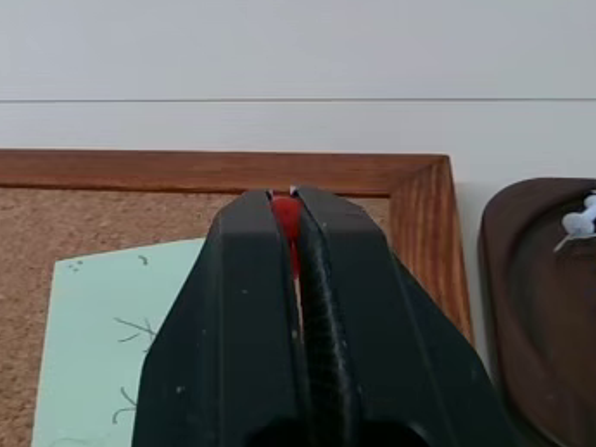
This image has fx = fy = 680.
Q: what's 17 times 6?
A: it's 102
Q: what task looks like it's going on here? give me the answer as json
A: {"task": "pinning a sheet of paper to a cork board"}
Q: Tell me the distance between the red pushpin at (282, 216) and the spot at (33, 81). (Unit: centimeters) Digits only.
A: 23.3
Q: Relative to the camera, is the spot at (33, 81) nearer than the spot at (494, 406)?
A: no
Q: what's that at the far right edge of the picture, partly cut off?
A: it's a dark brown dish or tray with a white pushpin in it.
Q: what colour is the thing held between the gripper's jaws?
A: it's red.
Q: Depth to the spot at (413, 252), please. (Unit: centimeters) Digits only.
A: 18.5
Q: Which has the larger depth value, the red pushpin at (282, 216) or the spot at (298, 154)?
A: spot at (298, 154)
